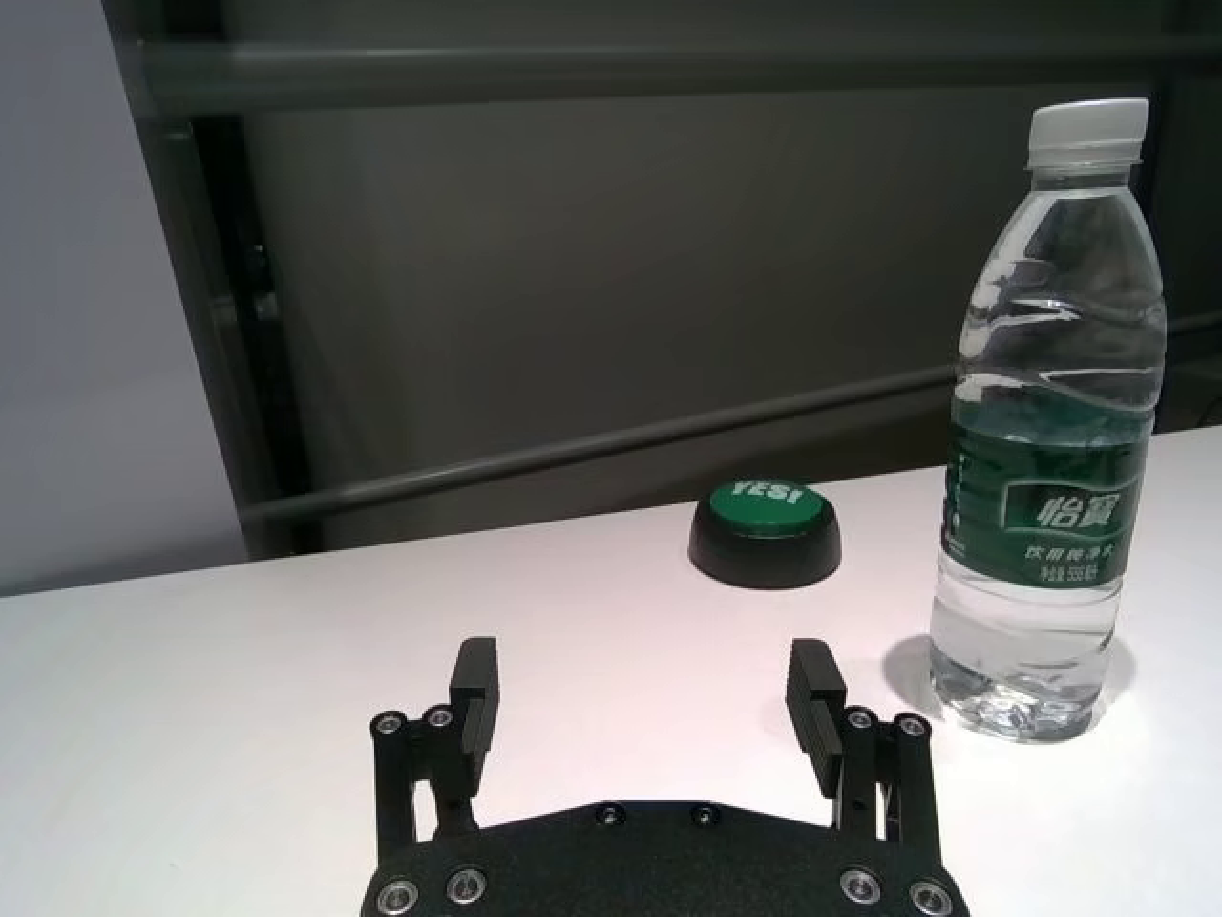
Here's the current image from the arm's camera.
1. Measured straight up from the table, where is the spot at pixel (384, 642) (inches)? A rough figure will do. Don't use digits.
zero inches
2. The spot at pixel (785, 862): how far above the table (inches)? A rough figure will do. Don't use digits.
five inches
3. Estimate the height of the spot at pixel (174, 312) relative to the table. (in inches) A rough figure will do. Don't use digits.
six inches
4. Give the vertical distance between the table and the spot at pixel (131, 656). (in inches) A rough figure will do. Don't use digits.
zero inches
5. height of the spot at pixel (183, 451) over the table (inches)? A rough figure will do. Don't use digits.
three inches
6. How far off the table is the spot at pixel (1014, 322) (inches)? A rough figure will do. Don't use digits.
six inches
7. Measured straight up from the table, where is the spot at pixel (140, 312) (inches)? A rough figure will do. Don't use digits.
six inches
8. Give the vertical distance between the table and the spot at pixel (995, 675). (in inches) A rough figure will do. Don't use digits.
one inch
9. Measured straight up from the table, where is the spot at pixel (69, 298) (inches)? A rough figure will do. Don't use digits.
six inches
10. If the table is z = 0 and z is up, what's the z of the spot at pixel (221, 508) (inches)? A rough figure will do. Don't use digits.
one inch
